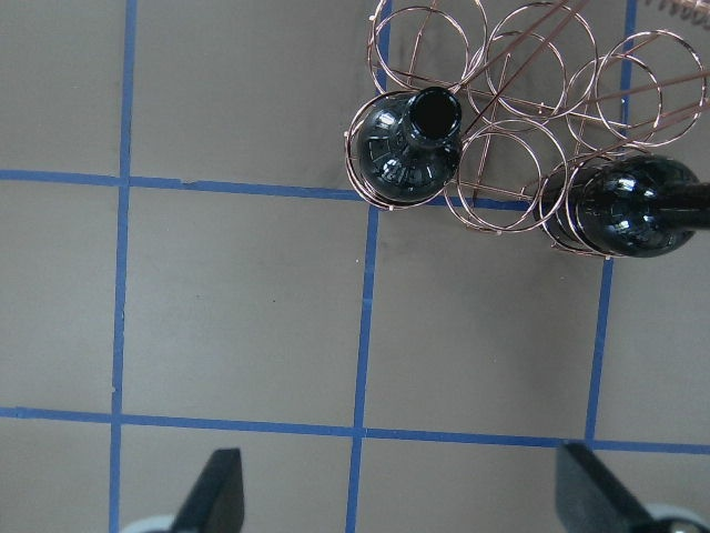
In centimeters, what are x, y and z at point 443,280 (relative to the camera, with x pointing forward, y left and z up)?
(51.3, -8.2, -1.7)

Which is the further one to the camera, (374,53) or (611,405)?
(611,405)

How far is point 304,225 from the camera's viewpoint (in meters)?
0.51

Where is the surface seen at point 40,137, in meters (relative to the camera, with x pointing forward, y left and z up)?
(0.494, 0.311, 0.122)

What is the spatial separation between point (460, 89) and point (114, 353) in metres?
0.42

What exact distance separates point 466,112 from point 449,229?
0.12 m

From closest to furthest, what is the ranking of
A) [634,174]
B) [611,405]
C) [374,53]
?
[634,174]
[374,53]
[611,405]

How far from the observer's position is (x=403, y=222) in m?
0.51

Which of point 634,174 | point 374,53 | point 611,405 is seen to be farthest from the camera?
point 611,405

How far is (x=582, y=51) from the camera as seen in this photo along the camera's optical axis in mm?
498

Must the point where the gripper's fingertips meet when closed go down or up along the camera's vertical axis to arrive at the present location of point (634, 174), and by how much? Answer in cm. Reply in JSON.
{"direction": "up", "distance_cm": 12.0}

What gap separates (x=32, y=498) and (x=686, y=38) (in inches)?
31.73

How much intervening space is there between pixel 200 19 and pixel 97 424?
0.41 meters

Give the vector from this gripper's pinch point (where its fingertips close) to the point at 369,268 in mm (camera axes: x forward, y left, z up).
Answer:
(352, 2, 55)

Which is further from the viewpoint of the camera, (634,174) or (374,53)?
(374,53)

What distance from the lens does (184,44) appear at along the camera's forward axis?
0.49 meters

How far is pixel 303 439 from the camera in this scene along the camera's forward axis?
52.5cm

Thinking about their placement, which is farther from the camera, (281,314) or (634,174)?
(281,314)

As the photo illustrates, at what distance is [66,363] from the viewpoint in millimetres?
514

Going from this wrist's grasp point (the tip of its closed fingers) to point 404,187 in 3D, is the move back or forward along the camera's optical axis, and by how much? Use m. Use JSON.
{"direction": "forward", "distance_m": 0.181}

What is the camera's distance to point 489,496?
0.53 meters

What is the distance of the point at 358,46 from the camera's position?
1.618ft

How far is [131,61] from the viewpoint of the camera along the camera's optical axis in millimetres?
490

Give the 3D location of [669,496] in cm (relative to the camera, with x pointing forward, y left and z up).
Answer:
(53.6, -32.4, -24.6)

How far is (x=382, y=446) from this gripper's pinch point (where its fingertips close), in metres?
0.39

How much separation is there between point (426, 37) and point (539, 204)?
195 millimetres

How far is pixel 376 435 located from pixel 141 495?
25.1 cm
